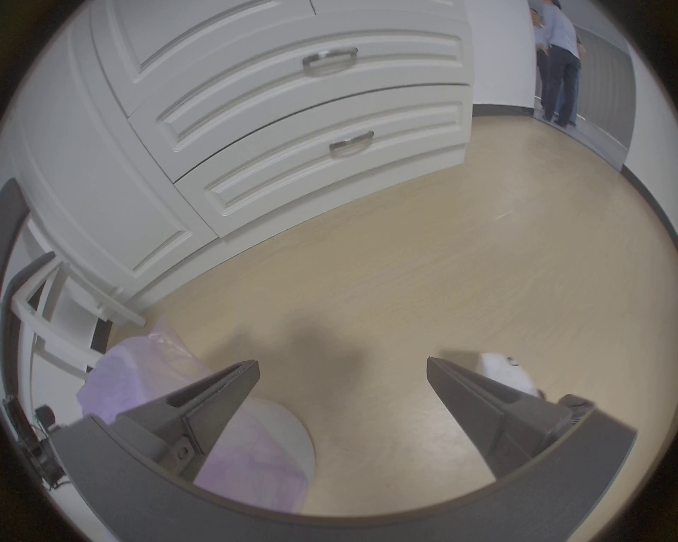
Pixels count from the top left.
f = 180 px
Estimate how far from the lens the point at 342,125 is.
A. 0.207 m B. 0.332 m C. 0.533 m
B.
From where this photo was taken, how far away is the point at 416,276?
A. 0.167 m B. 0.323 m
B.
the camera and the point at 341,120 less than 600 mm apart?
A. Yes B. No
A.
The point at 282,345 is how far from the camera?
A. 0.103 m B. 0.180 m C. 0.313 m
C.
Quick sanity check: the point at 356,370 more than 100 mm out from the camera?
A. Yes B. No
A.
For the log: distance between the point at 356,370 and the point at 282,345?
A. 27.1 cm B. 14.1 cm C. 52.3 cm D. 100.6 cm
B.
